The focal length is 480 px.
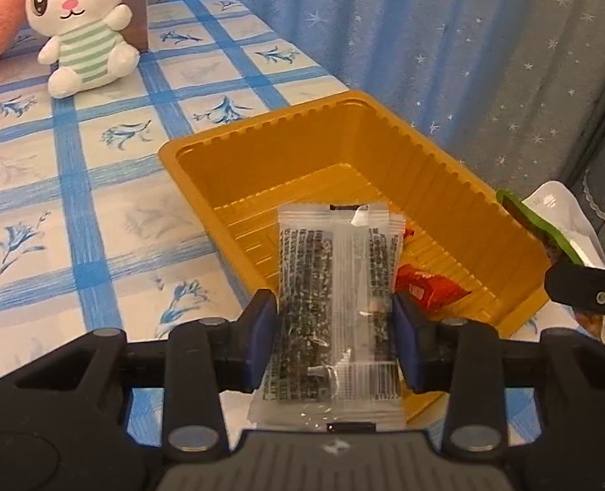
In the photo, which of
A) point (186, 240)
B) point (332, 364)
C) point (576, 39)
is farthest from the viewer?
point (576, 39)

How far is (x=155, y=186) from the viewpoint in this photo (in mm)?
424

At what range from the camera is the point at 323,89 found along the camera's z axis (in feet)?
1.846

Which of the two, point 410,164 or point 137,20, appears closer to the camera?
point 410,164

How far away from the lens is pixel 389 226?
165 millimetres

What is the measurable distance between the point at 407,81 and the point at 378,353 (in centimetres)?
97.9

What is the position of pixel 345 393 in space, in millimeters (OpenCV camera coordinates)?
(12, 44, 140)

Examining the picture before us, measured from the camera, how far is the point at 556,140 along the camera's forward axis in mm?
1158

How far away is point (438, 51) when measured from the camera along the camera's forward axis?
96.8 cm

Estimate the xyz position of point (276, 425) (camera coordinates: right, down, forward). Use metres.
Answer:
(-0.008, 0.054, 0.139)

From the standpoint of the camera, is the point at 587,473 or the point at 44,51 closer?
the point at 587,473

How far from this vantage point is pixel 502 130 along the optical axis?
1.194m

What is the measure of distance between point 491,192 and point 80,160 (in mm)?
377

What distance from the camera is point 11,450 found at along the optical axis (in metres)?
0.056

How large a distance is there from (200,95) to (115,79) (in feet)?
0.355

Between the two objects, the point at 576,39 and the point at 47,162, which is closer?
the point at 47,162

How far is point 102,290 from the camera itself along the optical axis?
0.345 metres

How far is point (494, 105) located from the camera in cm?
115.1

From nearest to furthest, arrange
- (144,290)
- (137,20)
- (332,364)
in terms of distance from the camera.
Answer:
(332,364)
(144,290)
(137,20)

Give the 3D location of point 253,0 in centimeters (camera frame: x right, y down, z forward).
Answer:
(-9.4, -43.5, 78.5)

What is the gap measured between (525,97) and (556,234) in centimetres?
107.9

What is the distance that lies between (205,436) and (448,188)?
361 mm

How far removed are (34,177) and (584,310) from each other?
1.475ft
